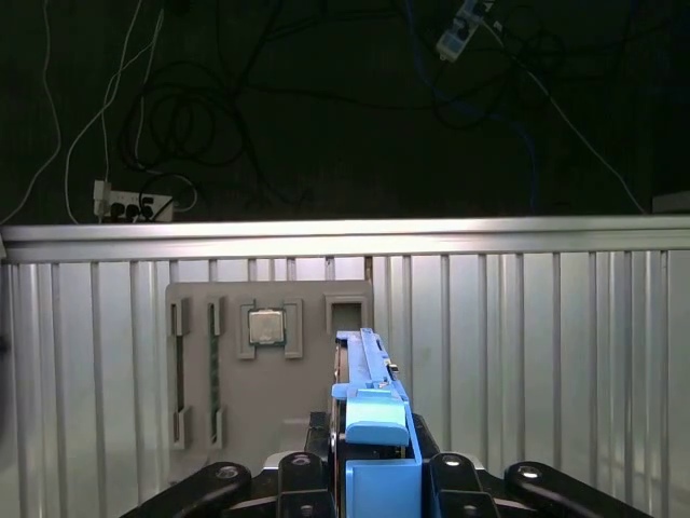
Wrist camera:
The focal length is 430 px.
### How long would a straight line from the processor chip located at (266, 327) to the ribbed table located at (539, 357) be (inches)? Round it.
11

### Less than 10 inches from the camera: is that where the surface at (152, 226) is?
no

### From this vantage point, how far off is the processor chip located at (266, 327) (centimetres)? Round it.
42

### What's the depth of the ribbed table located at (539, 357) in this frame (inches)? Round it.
18

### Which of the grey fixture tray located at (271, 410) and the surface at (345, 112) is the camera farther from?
surface at (345, 112)

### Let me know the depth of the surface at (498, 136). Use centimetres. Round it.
128

